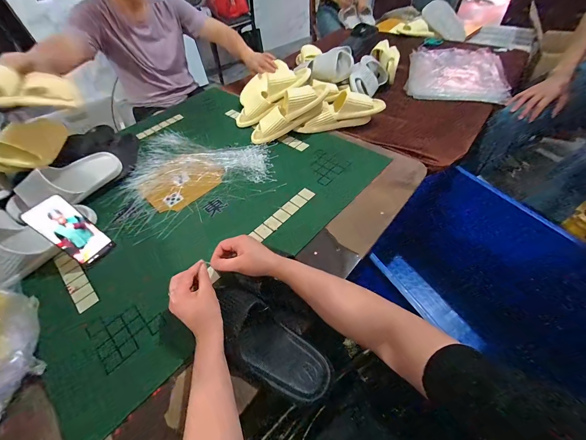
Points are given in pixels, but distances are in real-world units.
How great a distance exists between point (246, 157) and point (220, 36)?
0.740 m

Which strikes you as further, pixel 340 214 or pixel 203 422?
pixel 340 214

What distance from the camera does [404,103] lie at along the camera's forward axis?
945mm

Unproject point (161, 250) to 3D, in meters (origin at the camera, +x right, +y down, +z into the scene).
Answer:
(-0.304, 0.072, 0.583)

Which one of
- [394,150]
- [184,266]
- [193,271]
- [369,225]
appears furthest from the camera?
[394,150]

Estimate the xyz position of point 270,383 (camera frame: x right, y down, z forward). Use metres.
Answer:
(-0.036, 0.254, 0.391)

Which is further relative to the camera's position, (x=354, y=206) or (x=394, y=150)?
(x=394, y=150)

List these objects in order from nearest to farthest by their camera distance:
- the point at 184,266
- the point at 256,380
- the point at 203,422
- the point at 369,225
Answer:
the point at 203,422, the point at 256,380, the point at 184,266, the point at 369,225

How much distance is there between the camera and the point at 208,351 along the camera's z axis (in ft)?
1.245

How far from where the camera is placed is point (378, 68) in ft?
3.250

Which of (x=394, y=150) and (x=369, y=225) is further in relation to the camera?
(x=394, y=150)

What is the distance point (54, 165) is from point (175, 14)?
859 mm

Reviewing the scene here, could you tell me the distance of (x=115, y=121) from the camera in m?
1.466

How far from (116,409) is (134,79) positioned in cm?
124.6

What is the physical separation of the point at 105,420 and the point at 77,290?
275mm

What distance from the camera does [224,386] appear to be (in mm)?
365

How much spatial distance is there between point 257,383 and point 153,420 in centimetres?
17.2

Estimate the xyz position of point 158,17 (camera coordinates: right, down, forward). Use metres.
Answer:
(-0.565, -0.853, 1.059)

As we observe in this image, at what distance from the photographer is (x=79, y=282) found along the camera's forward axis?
0.552 meters

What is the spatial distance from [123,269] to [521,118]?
1.178m

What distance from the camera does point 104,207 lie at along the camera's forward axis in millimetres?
683

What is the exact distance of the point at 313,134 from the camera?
824 millimetres

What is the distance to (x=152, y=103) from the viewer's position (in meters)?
1.159
